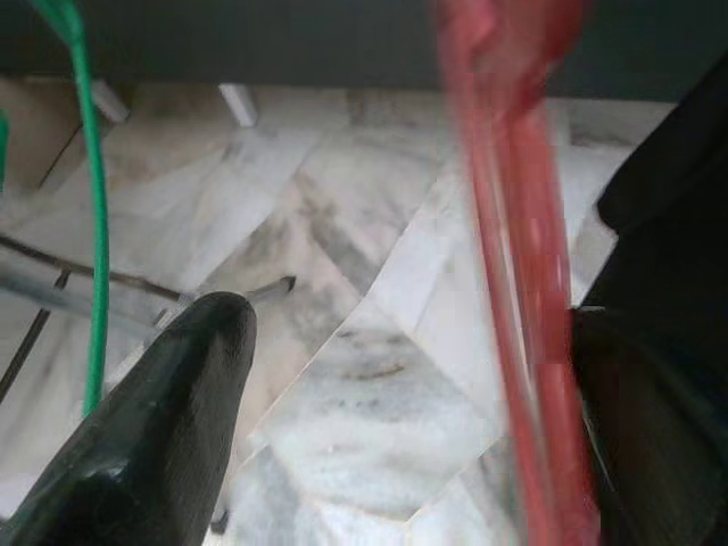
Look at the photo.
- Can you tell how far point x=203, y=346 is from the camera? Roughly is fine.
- 73 mm
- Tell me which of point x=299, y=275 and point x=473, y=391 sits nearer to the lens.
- Point x=473, y=391
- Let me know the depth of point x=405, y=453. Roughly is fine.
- 767 mm
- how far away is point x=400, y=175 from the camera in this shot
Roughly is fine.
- 1026 mm
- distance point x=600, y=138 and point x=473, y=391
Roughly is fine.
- 603 mm
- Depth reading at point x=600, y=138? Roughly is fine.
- 972 mm
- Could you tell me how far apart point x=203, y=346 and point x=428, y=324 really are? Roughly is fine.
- 806 mm
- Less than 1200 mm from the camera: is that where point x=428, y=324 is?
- Yes
